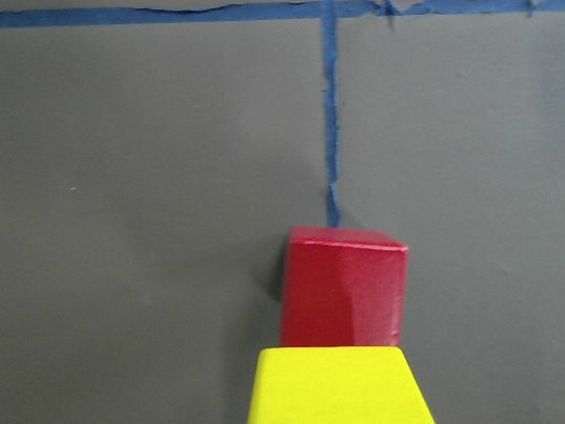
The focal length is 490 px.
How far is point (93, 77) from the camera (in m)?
0.289
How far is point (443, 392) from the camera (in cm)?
31.0
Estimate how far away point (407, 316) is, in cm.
30.7
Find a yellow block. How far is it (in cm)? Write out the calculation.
Location: (307, 392)
Endpoints: (253, 396), (422, 396)
Apparent size = 422 − 253 = 169 px
Actual size ≈ 5.4 cm
Distance = focal length × actual size / apparent size = 490 × 5.4 / 169 = 15.7 cm
